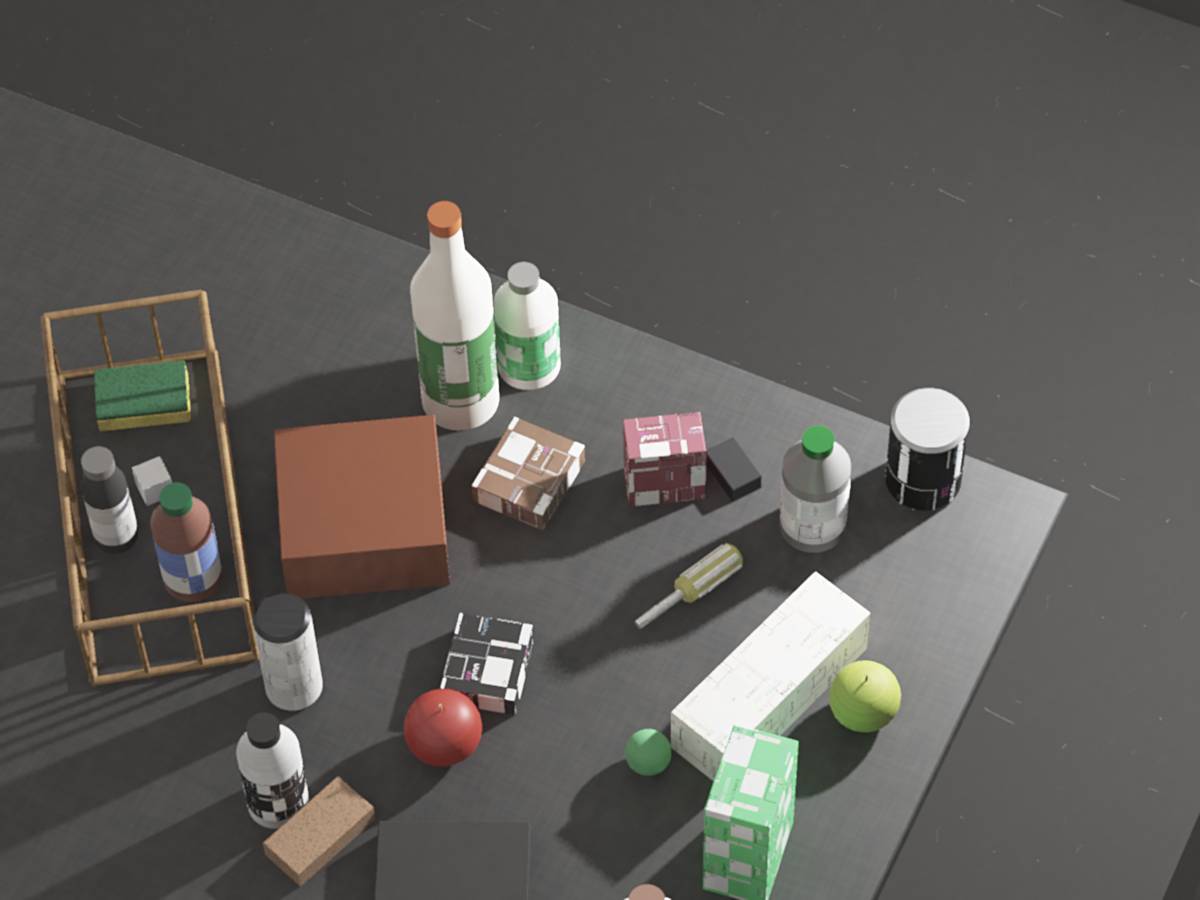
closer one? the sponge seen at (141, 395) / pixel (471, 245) the sponge seen at (141, 395)
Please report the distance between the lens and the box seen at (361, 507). about 3.29 m
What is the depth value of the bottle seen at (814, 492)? about 3.26 m
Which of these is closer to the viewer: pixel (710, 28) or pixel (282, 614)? pixel (282, 614)
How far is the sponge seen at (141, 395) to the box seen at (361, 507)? about 0.28 m
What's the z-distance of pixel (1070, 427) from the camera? about 4.26 m
